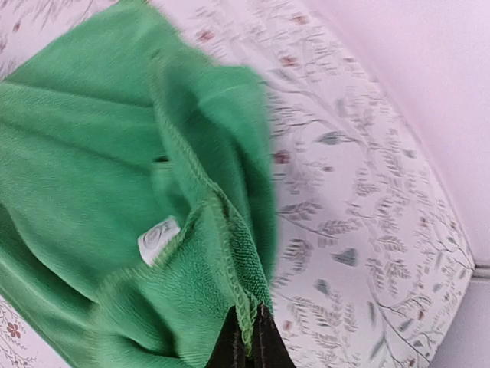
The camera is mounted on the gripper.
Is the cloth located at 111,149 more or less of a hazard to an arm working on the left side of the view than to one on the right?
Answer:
more
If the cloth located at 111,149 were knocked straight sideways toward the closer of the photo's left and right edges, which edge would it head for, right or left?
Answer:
left
